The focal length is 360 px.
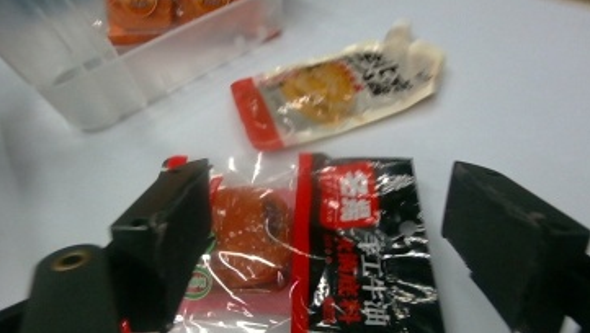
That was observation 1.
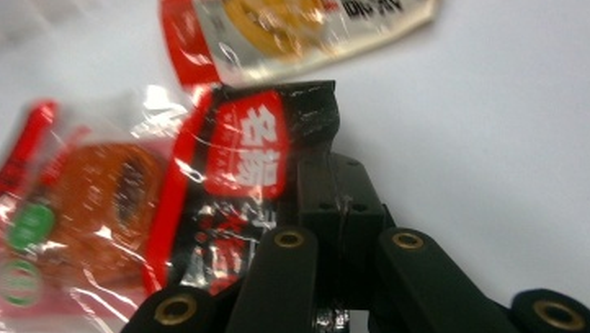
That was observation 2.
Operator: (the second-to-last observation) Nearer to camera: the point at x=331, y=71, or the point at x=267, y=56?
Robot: the point at x=331, y=71
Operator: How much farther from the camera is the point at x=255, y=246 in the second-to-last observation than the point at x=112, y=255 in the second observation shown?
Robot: 6 centimetres
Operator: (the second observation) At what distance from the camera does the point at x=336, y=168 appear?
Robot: 10 centimetres
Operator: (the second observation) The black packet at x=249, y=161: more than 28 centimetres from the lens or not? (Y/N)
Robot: N
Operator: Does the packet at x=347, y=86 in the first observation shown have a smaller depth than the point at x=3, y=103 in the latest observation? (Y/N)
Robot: N
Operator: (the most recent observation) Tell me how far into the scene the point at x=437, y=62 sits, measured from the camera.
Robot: 18 centimetres
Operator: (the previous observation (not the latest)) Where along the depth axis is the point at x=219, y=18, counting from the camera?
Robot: 29 centimetres
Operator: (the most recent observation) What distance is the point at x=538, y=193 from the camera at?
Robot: 14 centimetres
